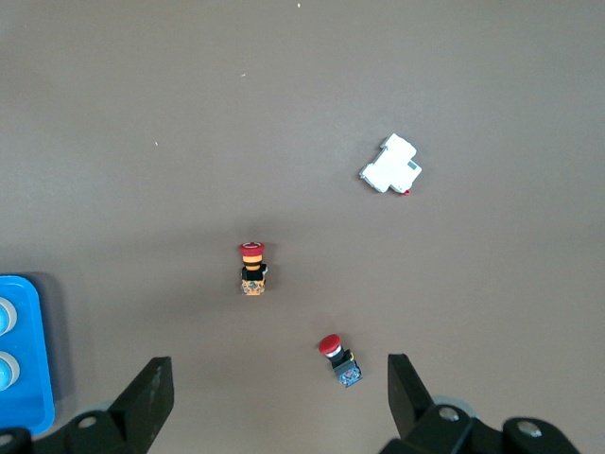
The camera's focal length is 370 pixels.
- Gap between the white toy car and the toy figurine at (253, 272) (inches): 6.9
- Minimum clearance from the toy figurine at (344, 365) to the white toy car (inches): 9.3
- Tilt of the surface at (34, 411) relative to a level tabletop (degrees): 43
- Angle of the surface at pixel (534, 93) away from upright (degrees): 90
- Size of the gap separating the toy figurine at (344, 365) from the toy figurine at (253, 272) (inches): 4.9
